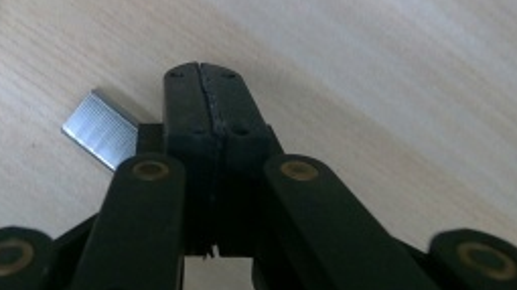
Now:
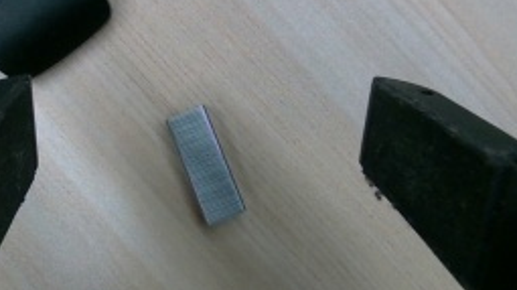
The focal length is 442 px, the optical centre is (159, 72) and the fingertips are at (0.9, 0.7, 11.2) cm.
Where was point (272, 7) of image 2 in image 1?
out of view
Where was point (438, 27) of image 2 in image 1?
out of view
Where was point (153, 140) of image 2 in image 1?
[62, 143]
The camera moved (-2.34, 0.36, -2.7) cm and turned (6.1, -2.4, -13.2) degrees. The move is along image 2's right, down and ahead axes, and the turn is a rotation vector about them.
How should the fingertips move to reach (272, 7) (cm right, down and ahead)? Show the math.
Match in image 1: out of view, so can't triangulate
Depth by eye ≈ 14.6 cm
Right of the camera = (x - centre x) · depth / focal length = (272 - 159) · 14.6 / 442 = 3.7 cm
Down from the camera = (y - centre y) · depth / focal length = (7 - 72) · 14.6 / 442 = -2.1 cm
Offset = (right, down, depth) - fingertips = (3.7, -2.1, 14.6) - (0.9, 0.7, 11.2) = (2.8, -2.8, 3.4) cm
Would closing now pinch that exact spot? no
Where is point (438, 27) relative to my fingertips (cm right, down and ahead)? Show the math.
Match in image 1: out of view, so can't triangulate
Depth by eye ≈ 14.3 cm
Right of the camera = (x - centre x) · depth / focal length = (438 - 159) · 14.3 / 442 = 9.0 cm
Down from the camera = (y - centre y) · depth / focal length = (27 - 72) · 14.3 / 442 = -1.5 cm
Offset = (right, down, depth) - fingertips = (9.0, -1.5, 14.3) - (0.9, 0.7, 11.2) = (8.1, -2.2, 3.1) cm
Would closing now pinch that exact spot? no
